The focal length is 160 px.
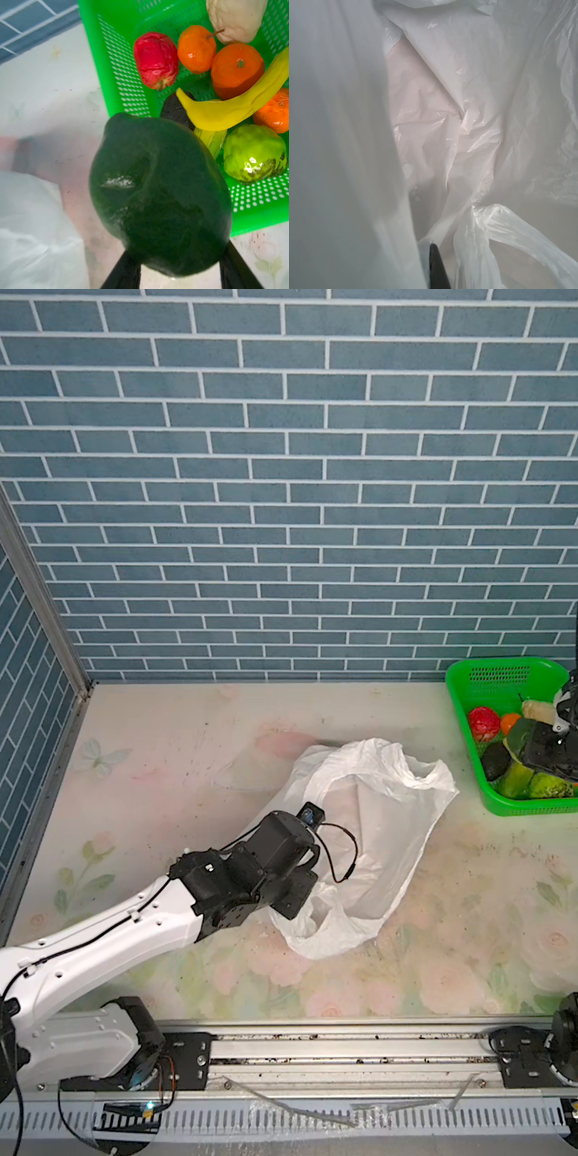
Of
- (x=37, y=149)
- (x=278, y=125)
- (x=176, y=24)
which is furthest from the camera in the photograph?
(x=37, y=149)

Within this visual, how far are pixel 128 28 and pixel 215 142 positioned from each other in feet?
0.815

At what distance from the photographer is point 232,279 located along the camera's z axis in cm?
6.1

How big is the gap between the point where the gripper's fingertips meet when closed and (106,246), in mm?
263

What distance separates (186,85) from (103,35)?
0.137 metres

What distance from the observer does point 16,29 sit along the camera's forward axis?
413 millimetres

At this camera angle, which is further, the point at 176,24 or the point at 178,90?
the point at 176,24

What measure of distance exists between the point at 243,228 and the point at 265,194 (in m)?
0.049

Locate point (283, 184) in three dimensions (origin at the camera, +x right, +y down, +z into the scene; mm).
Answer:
(164, 44, 162)

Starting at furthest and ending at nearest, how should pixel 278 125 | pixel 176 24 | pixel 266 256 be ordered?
pixel 176 24 > pixel 266 256 > pixel 278 125

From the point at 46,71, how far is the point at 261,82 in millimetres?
415

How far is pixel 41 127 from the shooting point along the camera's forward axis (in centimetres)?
39.3

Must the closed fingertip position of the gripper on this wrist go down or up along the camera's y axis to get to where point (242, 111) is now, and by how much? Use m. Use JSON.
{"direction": "up", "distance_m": 0.087}

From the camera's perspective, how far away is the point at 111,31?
0.872 ft

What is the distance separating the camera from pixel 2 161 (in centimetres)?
42.7

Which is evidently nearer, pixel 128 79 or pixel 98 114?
pixel 128 79

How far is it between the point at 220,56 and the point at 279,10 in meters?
0.093

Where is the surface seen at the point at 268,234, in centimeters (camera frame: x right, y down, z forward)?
(18.6, 12.7, 20.8)

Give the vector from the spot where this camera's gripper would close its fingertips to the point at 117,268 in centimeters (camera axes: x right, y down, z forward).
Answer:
(-2.9, -0.3, -1.9)

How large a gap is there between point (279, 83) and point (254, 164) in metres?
0.086

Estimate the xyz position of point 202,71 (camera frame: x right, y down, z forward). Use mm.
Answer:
(87, -101, 232)

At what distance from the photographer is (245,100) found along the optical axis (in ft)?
0.526

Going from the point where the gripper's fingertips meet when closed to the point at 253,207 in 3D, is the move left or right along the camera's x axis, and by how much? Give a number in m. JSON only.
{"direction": "right", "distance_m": 0.099}

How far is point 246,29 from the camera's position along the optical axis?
199 millimetres

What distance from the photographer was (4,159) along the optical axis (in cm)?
42.5

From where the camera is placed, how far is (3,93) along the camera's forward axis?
444 millimetres

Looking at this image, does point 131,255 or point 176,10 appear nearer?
point 131,255
